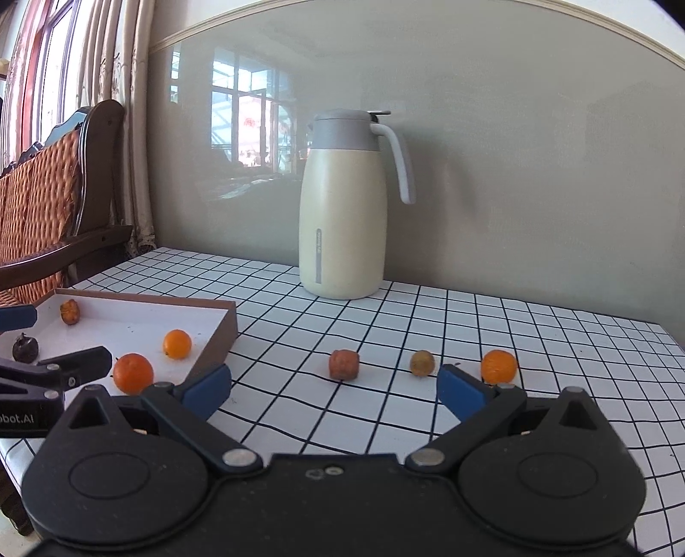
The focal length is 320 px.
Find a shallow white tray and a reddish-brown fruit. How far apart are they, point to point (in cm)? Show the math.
Shallow white tray: at (223, 319), depth ≈ 31.7 cm
Reddish-brown fruit: at (344, 364), depth ≈ 29.3 cm
Offset across the image ≈ 13.0 cm
Depth offset = 31.7 - 29.3 = 2.4 cm
Straight-line distance = √(offset across the image² + depth offset²) = √(13.0² + 2.4²) = 13.2 cm
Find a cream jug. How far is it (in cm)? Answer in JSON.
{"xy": [343, 214], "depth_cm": 42.2}
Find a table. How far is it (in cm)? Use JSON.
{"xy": [535, 343], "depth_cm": 35.8}
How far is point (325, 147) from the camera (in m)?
0.404
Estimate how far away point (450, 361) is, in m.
0.332
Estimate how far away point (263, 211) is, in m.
0.622
